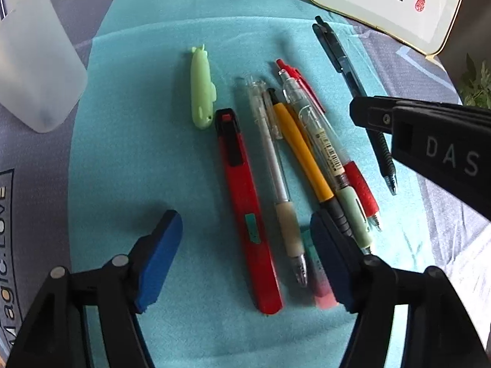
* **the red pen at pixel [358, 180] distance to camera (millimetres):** 134
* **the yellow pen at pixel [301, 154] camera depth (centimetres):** 14.0
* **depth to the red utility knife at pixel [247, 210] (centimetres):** 12.2
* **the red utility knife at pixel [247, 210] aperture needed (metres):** 0.014
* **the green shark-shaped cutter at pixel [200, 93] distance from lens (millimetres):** 139
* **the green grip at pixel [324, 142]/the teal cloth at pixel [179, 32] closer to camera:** green grip
